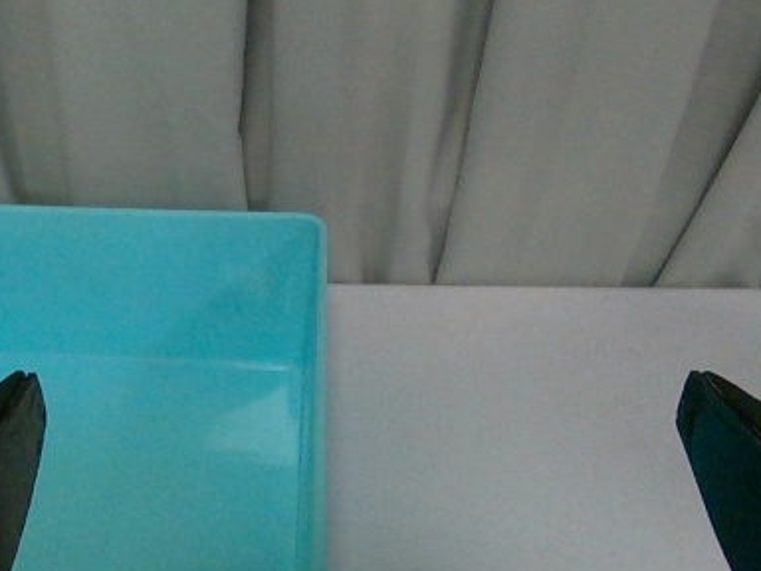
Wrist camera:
Measured left/right from the fingertips, the bin at (121,377) sits 101 mm left.
